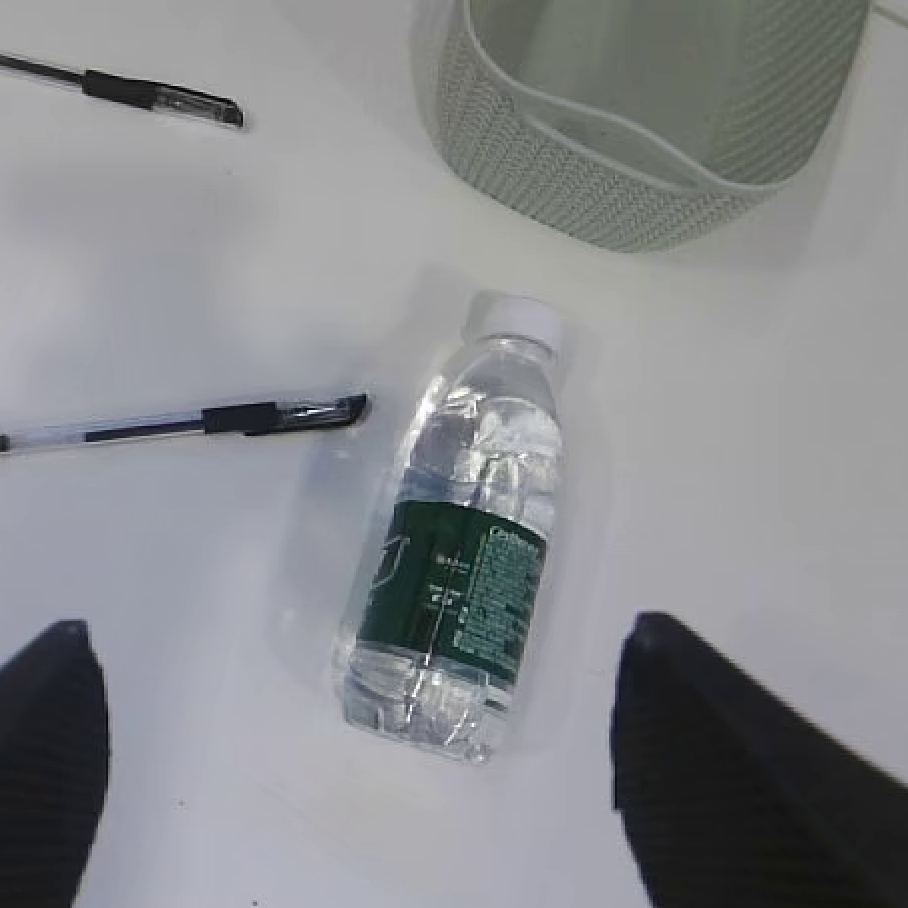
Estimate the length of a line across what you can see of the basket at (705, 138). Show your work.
True span ~ 15.3 cm
Opposite edges: (439, 125), (827, 125)
Span in pixels = 827 - 439 = 388 px
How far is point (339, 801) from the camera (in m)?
0.368
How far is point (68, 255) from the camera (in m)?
0.403
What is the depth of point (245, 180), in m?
0.427
